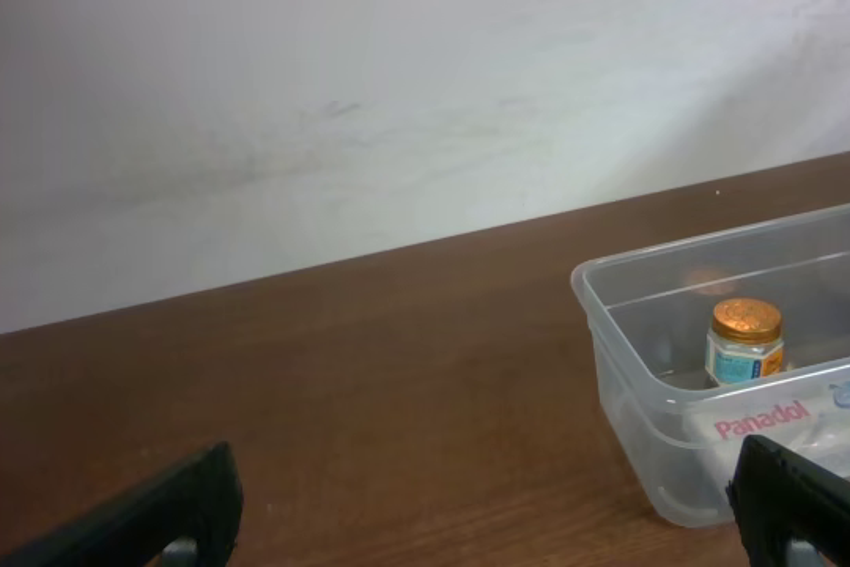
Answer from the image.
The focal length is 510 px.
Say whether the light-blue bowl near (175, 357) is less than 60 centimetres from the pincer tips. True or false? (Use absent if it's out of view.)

absent

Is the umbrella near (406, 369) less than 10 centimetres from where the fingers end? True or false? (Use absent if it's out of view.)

absent

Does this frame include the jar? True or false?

True

